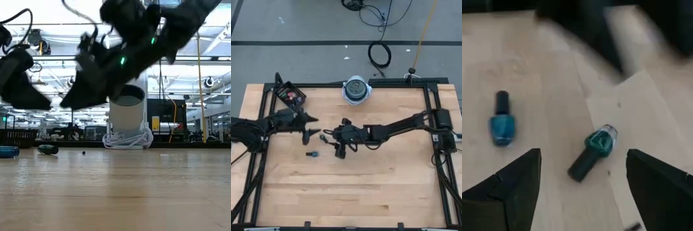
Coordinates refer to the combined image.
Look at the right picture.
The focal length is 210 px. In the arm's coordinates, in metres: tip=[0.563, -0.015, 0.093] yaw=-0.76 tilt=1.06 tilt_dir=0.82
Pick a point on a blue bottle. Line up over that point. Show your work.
Blue bottle: at (501, 126)
Going straight down, the gripper lands at: (575, 210)
Error right in the image ≈ -0.069 m
Error up in the image ≈ 0.070 m
Image right, in the arm's axes = (cos(yaw), sin(yaw)) = (cos(-0.76), sin(-0.76)) = (0.725, -0.689)
Image up, in the arm's axes = (-sin(yaw), cos(yaw)) = (0.689, 0.725)
Move = error right × image right + error up × image up = -0.069 × (0.725, -0.689) + 0.070 × (0.689, 0.725) = (-0.002, 0.098) m
New position = tip + move = (0.563, -0.015) + (-0.002, 0.098) = (0.561, 0.083) m
Length of the move = √((-0.002)² + 0.098²) = 0.098 m
Lined up before the move (within 0.02 m)? 0.098 ≥ 0.02, so no
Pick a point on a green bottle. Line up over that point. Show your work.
Green bottle: at (593, 151)
Going straight down, the gripper lands at: (575, 210)
Error right in the image ≈ 0.017 m
Error up in the image ≈ 0.047 m
Image right, in the arm's axes = (cos(yaw), sin(yaw)) = (cos(-0.76), sin(-0.76)) = (0.725, -0.689)
Image up, in the arm's axes = (-sin(yaw), cos(yaw)) = (0.689, 0.725)
Move = error right × image right + error up × image up = 0.017 × (0.725, -0.689) + 0.047 × (0.689, 0.725) = (0.045, 0.022) m
New position = tip + move = (0.563, -0.015) + (0.045, 0.022) = (0.608, 0.007) m
Length of the move = √(0.045² + 0.022²) = 0.050 m
Lined up before the move (within 0.02 m)? 0.050 ≥ 0.02, so no
